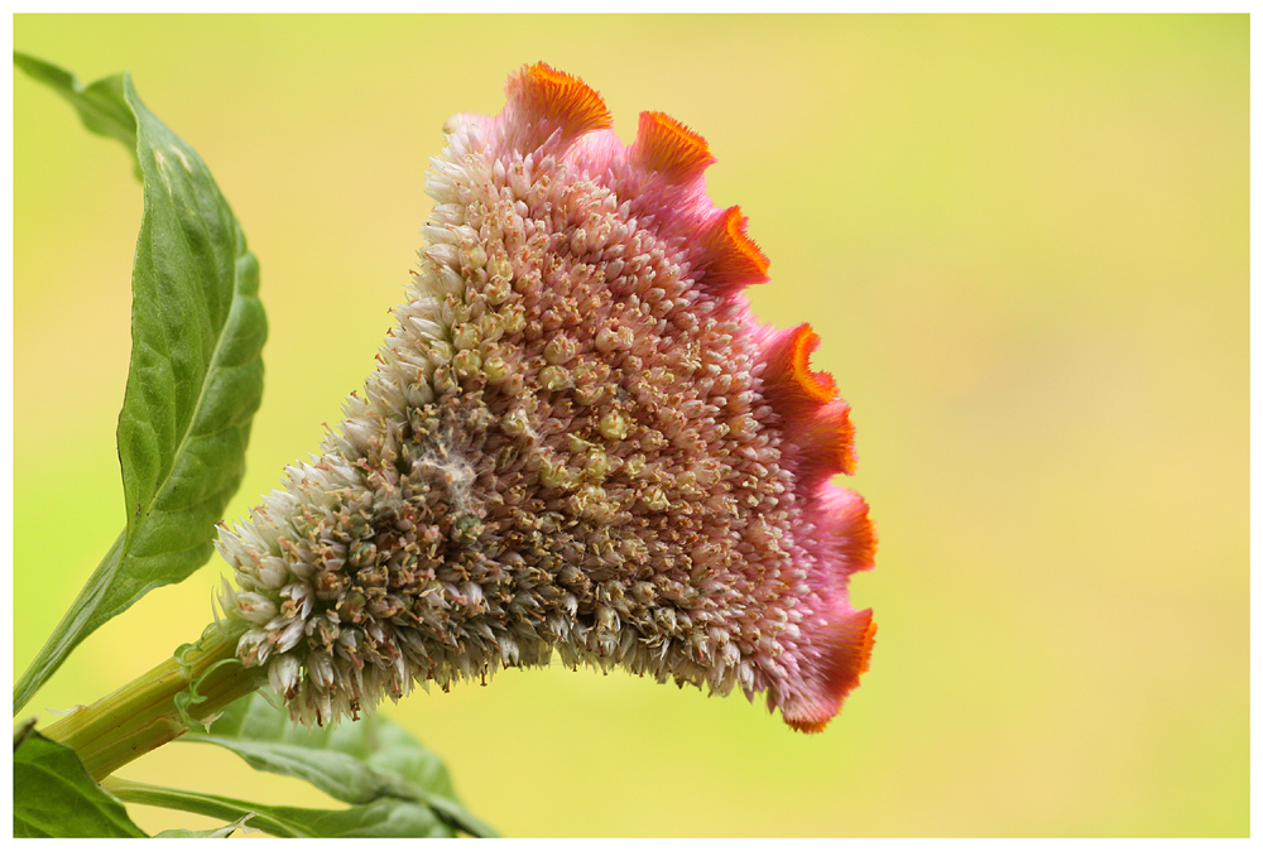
measured distance the green leaf located at (171,374) to the red ruffled edge located at (779,380): 3.0 inches
pixel (608,493) distance from pixel (710,509): 0.5 inches
pixel (608,493) distance from viewpoint: 5.5 inches
